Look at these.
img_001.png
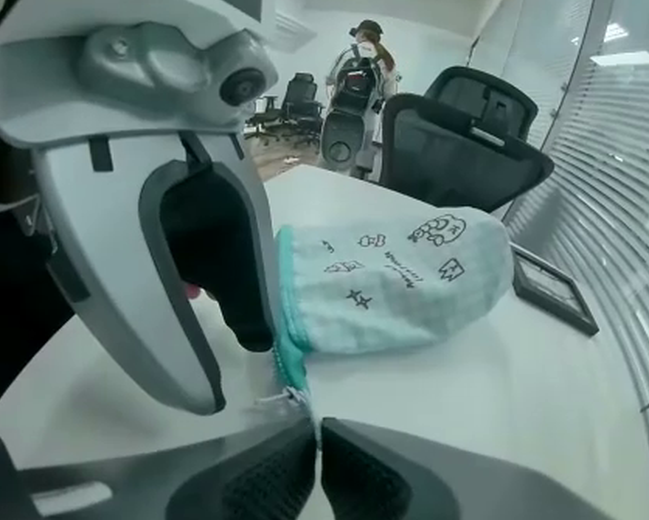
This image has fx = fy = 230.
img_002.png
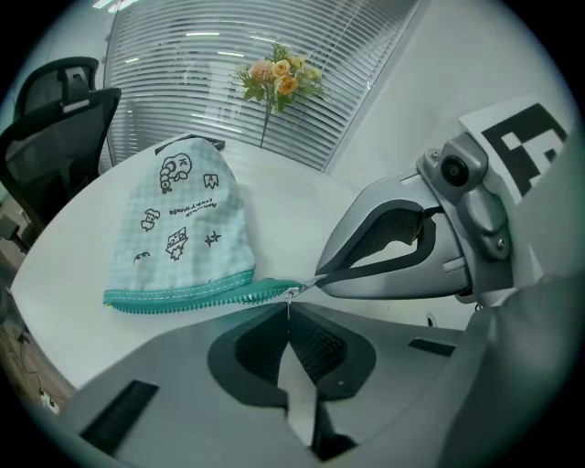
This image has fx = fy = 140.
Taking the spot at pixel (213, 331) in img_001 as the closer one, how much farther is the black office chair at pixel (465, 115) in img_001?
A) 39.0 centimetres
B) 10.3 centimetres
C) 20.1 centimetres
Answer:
A) 39.0 centimetres
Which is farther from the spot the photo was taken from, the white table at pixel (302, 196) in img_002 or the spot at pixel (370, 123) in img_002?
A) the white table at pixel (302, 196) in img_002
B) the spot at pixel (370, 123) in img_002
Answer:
B) the spot at pixel (370, 123) in img_002
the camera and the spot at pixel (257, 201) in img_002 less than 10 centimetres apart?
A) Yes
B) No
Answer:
B) No
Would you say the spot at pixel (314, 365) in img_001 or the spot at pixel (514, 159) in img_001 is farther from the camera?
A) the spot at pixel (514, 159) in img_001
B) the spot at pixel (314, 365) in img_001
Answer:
A) the spot at pixel (514, 159) in img_001
